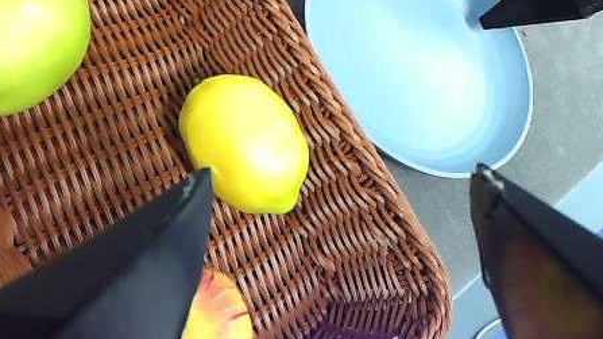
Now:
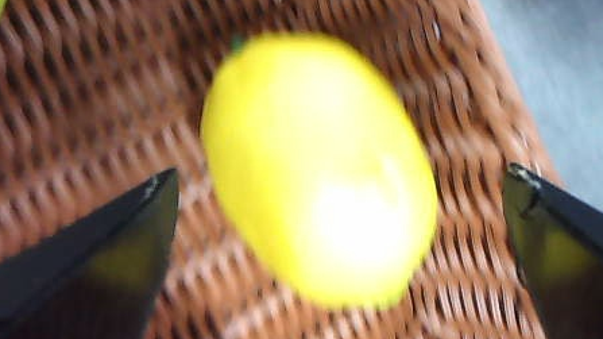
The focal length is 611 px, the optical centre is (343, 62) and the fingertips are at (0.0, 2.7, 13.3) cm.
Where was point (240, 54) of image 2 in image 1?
[201, 84]
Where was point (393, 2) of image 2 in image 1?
[276, 63]
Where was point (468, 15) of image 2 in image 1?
[315, 62]
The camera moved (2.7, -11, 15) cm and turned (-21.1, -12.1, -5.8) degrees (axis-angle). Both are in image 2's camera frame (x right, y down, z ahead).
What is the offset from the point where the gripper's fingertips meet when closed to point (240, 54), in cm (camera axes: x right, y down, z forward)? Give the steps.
In image 1: (201, 84)
Lens distortion: small
With the camera's turn undone = (201, 84) rotated by (21.1, 12.1, 5.8) degrees = (340, -155)
Disparity in y = -155 - 54 = -209 px
Pixels from centre = -155 - 62 = -217 px
Depth = (focal length · move down - pixels from centre · move ahead) / disparity = (611 · (-11) - (-217) · 15) / (-209) = (-6721 - (-3255)) / (-209) = -3466 / (-209) = 16.6 cm
Right of the camera = (x - centre x) · depth / focal length = (240 - 343) · 16.6 / 611 = -2.8 cm
Down from the camera = (y - centre y) · depth / focal length = (54 - 62) · 16.6 / 611 = -0.2 cm
From the fingertips = (right, down, depth) - fingertips = (-2.8, -0.2, 16.6) - (0.0, 2.7, 13.3) = (-2.8, -2.9, 3.3) cm
Would closing now pinch that exact spot? no
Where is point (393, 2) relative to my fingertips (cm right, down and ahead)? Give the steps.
In image 1: (276, 63)
Lens distortion: small
With the camera's turn undone = (276, 63) rotated by (21.1, 12.1, 5.8) degrees = (419, -174)
Disparity in y = -174 - 2 = -176 px
Pixels from centre = -174 - 62 = -236 px
Depth = (focal length · move down - pixels from centre · move ahead) / disparity = (611 · (-11) - (-236) · 15) / (-176) = (-6721 - (-3540)) / (-176) = -3181 / (-176) = 18.1 cm
Right of the camera = (x - centre x) · depth / focal length = (393 - 343) · 18.1 / 611 = 1.5 cm
Down from the camera = (y - centre y) · depth / focal length = (2 - 62) · 18.1 / 611 = -1.8 cm
From the fingertips = (right, down, depth) - fingertips = (1.5, -1.8, 18.1) - (0.0, 2.7, 13.3) = (1.5, -4.5, 4.8) cm
Would closing now pinch that exact spot? no
